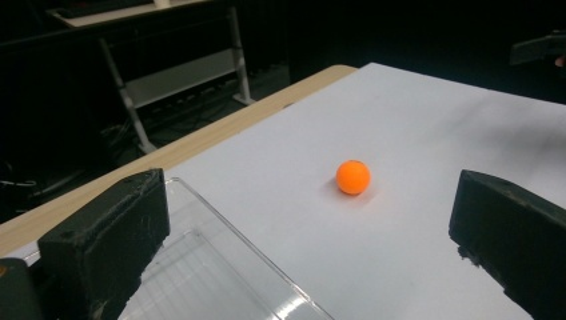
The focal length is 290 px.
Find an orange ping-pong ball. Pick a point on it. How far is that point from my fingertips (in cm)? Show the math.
Where the fingertips would meet: at (307, 179), depth ≈ 11.4 cm
Orange ping-pong ball: at (353, 172), depth ≈ 33.6 cm
Ahead = object depth − fingertip depth = 33.6 − 11.4 = 22.2 cm
Right of the fingertips ≈ 7.1 cm
Down from the fingertips ≈ 0.7 cm
Total distance = √(ahead² + right² + down²) = √(22.2² + 7.1² + 0.7²) = 23.3 cm
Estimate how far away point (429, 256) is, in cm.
28.5
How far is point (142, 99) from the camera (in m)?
1.653
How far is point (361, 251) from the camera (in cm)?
29.7
